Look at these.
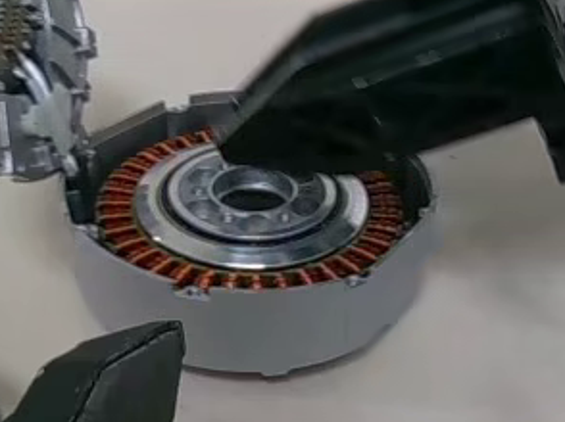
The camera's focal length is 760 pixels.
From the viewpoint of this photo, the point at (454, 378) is 162mm away.
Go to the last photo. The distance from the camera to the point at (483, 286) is 184mm.
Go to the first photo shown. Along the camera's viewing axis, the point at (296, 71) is 171mm out.
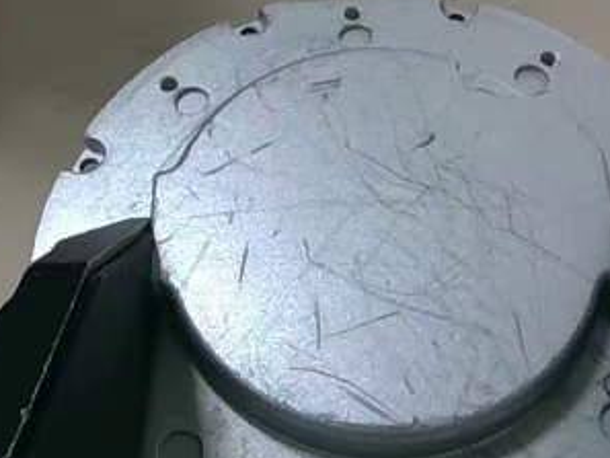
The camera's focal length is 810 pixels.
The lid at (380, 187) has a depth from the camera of 100mm.
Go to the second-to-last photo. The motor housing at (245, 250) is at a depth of 157mm.
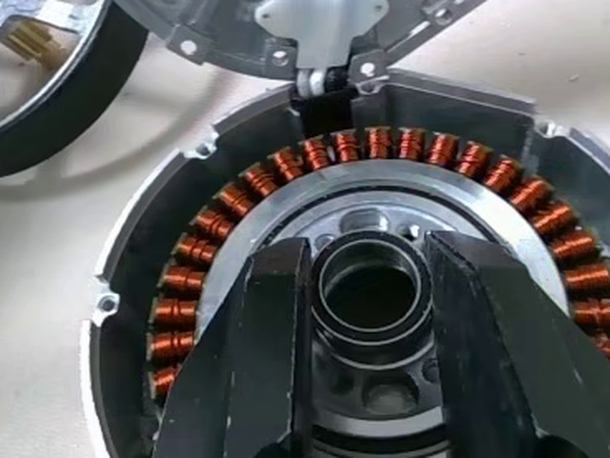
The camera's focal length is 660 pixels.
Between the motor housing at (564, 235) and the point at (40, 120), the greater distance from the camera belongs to the point at (40, 120).
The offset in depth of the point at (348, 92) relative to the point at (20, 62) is -64mm.
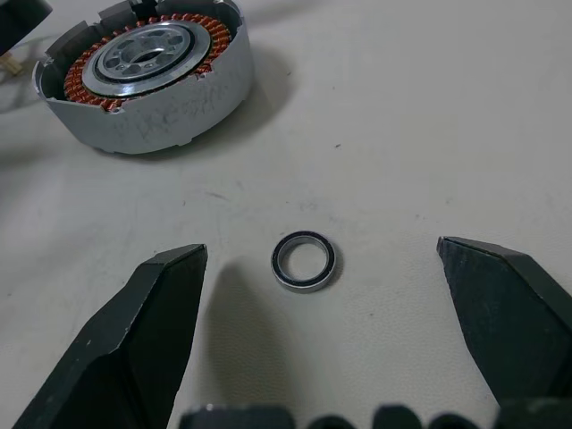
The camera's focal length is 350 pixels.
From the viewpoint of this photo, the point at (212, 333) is 104mm away.
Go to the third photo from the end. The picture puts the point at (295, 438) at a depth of 91mm.
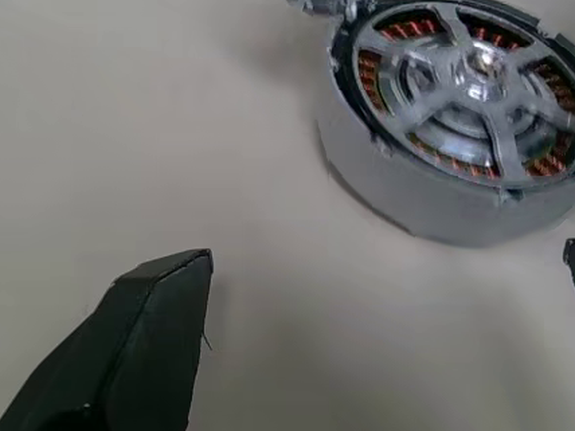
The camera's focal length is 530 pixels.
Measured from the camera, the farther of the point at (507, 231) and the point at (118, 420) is the point at (507, 231).
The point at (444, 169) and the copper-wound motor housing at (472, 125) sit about 20mm from each other.
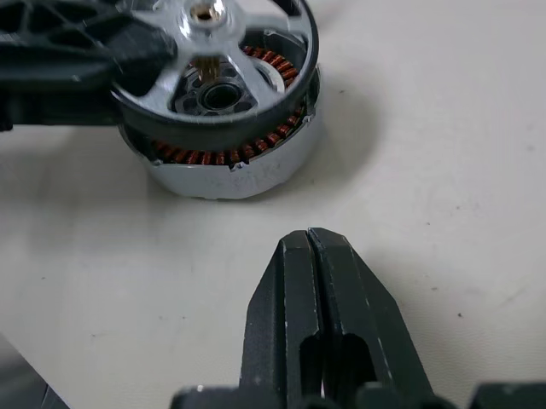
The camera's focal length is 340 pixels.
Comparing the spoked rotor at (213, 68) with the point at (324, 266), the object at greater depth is the spoked rotor at (213, 68).
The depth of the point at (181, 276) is 141mm.
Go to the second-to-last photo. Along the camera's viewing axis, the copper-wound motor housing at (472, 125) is 138mm out.
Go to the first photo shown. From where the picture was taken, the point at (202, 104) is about 197mm away.
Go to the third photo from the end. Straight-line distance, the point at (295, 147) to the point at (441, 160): 57mm.
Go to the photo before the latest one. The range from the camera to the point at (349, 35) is 150mm.
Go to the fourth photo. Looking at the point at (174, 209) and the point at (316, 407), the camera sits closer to the point at (316, 407).
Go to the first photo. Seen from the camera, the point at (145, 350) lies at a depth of 91mm.
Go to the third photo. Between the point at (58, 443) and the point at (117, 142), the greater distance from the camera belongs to the point at (117, 142).
